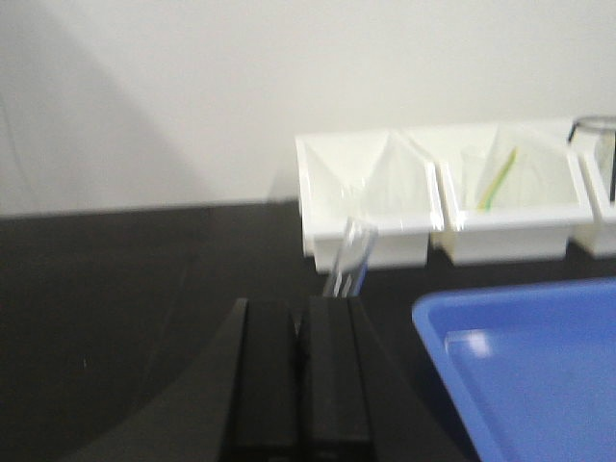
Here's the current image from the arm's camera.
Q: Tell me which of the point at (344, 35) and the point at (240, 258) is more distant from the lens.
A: point at (344, 35)
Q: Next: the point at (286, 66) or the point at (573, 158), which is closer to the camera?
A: point at (573, 158)
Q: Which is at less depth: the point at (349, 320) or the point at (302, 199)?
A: point at (349, 320)
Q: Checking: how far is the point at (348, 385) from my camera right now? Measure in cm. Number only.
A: 8.0
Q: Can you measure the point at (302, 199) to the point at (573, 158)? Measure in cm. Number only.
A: 30.7
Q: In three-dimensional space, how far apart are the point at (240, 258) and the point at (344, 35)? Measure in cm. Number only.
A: 37.6
